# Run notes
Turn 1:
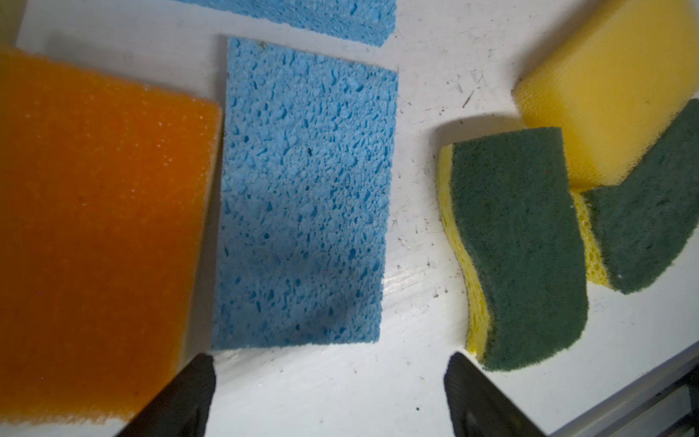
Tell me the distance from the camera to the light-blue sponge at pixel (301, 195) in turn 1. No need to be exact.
Its depth is about 120mm.

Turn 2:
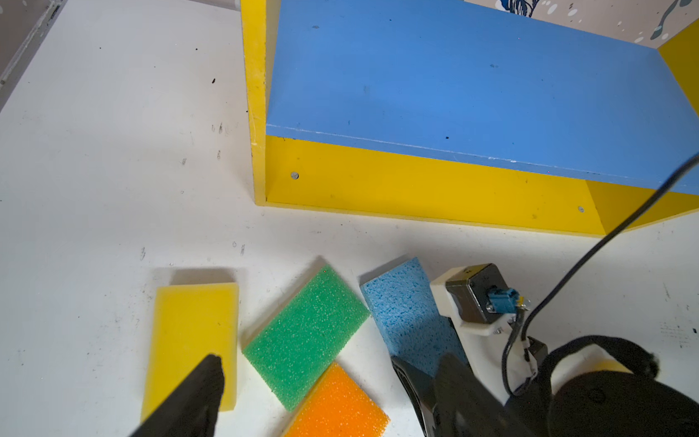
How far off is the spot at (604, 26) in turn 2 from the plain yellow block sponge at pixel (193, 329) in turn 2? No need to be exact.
I get 777mm.

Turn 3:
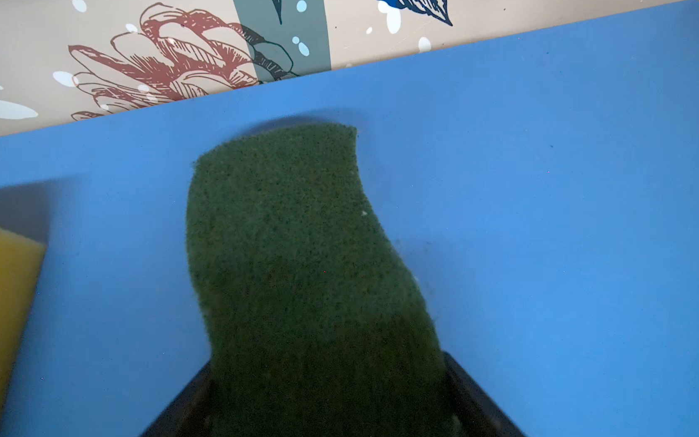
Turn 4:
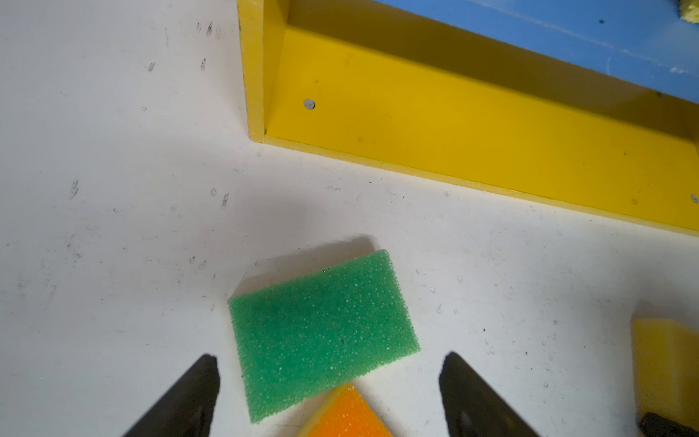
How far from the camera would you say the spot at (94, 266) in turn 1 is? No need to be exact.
91mm or so.

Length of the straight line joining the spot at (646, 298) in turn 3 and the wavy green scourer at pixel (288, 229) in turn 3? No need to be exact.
They're about 133mm apart.

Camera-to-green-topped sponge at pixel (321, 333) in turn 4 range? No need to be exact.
Somewhere near 181mm.

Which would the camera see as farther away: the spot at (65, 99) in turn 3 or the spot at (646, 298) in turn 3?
I'd go with the spot at (65, 99) in turn 3.

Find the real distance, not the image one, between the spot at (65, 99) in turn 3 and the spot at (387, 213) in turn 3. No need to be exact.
I'd say 382mm.

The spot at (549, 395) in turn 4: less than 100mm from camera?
no

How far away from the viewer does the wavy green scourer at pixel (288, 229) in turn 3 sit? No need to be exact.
Approximately 93mm.

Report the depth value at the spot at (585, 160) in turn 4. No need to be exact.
It's 305mm away.

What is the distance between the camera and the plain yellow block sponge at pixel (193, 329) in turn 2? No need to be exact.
About 242mm from the camera.

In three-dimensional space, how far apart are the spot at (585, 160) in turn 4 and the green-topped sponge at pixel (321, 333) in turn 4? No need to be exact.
It comes to 312mm.

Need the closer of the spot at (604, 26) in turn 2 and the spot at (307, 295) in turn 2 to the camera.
The spot at (307, 295) in turn 2 is closer to the camera.

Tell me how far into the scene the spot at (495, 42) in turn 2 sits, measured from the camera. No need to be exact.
Maybe 310mm.

